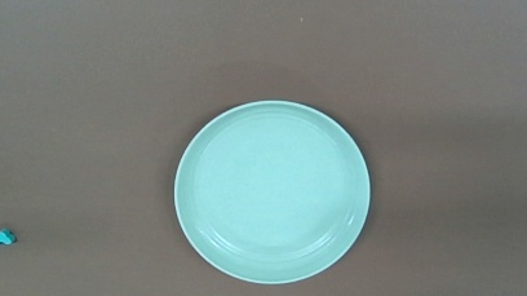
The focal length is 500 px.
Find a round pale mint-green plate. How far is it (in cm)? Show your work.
Position in the image: (271, 179)
Opposite edges: (175, 192), (370, 192)
Size in the image = 370 - 175 = 195 px
Actual size: about 19.8 cm
Depth = focal length * actual size / size in the image = 500 * 19.8 / 195 = 50.8 cm
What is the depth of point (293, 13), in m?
0.472
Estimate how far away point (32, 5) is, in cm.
46.1
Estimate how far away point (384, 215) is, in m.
0.548
